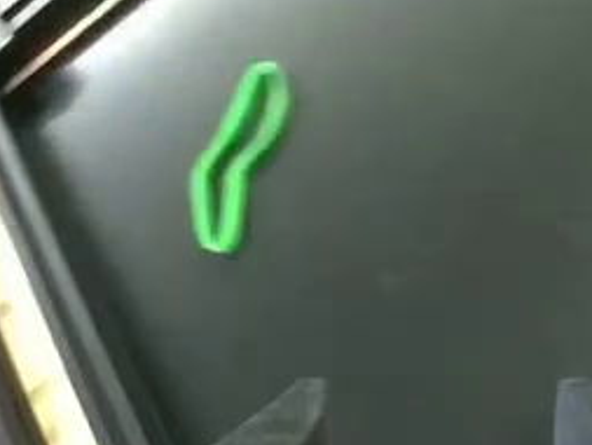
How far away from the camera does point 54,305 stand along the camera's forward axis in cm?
33.5

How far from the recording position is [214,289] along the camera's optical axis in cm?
31.5

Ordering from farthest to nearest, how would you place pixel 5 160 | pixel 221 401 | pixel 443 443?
pixel 5 160
pixel 221 401
pixel 443 443

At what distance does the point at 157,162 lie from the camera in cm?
33.9

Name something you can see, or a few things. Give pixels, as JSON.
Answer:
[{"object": "single green rubber band", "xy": [235, 155]}]

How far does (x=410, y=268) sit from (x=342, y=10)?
111 mm

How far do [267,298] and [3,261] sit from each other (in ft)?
0.46

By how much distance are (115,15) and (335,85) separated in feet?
0.40

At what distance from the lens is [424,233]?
0.28m

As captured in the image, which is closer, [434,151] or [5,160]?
[434,151]

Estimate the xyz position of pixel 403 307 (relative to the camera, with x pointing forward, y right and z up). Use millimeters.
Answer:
(279, 41, -32)

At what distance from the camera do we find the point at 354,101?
0.30 meters

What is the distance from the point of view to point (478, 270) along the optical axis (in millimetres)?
270

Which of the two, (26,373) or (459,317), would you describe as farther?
(26,373)

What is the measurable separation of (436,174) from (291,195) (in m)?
0.06

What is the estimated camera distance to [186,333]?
0.32 metres

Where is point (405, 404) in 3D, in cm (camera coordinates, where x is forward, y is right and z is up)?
(27.1, 4.1, -6.6)

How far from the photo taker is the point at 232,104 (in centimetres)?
32.9
